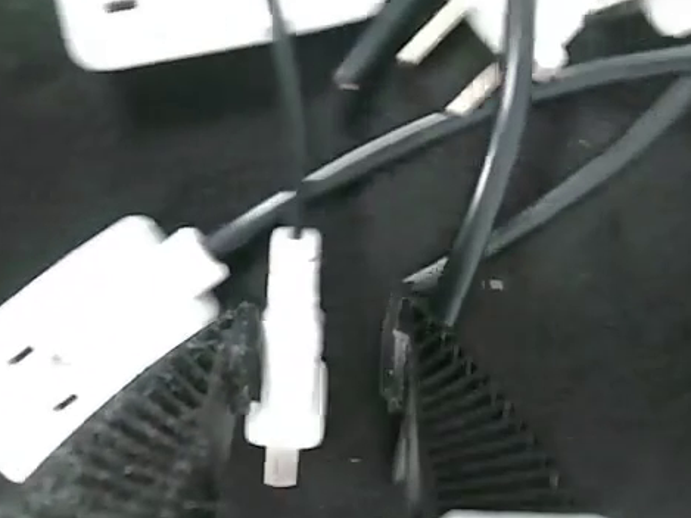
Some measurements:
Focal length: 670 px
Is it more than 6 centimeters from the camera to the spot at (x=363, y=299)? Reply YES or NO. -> YES.
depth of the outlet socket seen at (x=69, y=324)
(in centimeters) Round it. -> 11 centimeters, roughly.
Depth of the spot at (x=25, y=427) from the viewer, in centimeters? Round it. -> The spot at (x=25, y=427) sits about 12 centimeters away.
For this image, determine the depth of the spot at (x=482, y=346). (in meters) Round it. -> About 0.14 meters from the camera.
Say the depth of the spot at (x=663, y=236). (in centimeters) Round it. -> 13 centimeters.
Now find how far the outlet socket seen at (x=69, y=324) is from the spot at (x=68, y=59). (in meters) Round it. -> ~0.05 meters
